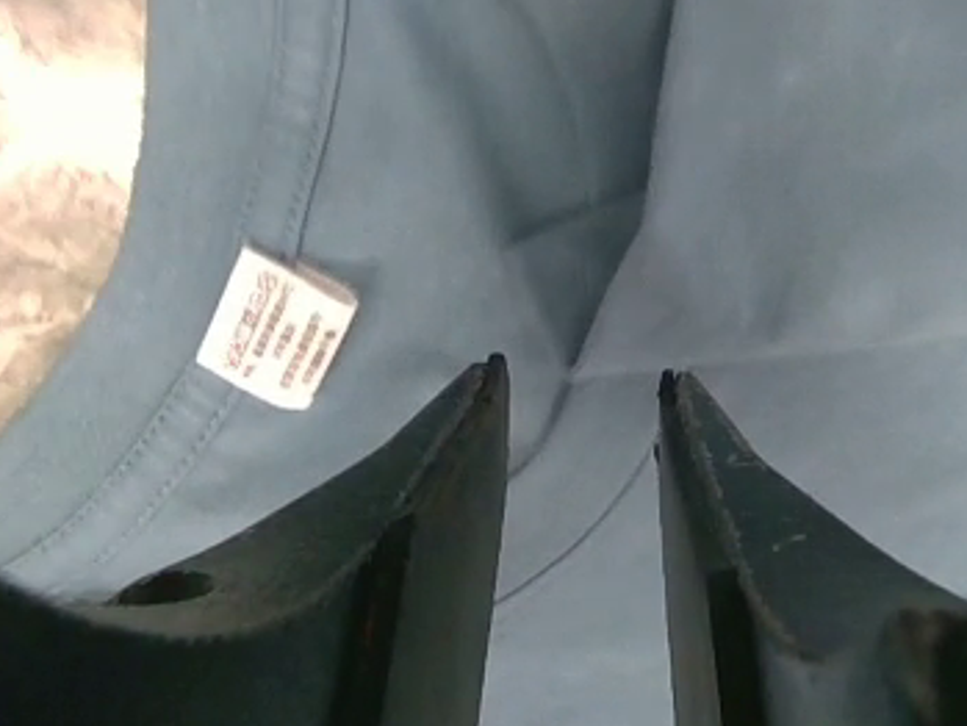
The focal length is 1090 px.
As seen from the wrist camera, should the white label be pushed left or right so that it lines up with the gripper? right
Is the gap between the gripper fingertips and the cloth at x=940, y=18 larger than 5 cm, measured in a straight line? yes
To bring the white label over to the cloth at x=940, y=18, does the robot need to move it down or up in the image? up
